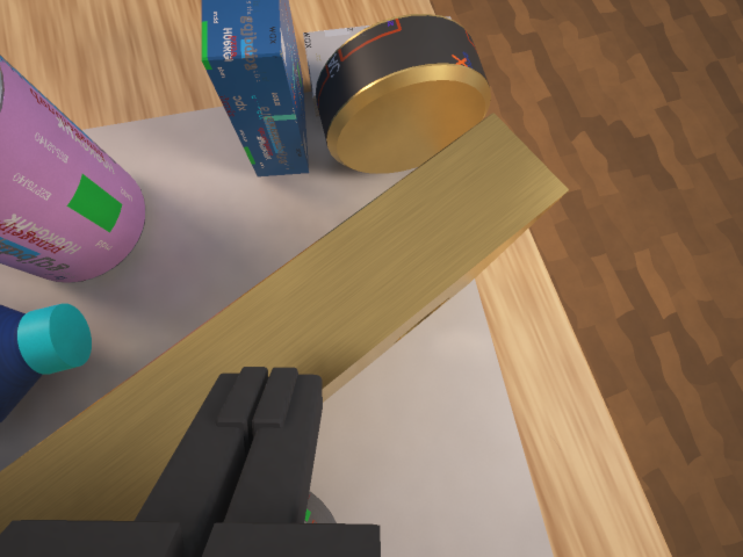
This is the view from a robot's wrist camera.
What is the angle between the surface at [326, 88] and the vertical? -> 26°
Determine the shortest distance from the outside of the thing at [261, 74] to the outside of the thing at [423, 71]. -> 9 millimeters
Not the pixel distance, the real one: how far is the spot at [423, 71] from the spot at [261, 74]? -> 66 millimeters
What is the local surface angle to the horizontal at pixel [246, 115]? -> 90°
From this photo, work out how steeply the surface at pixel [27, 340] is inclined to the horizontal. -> 7°
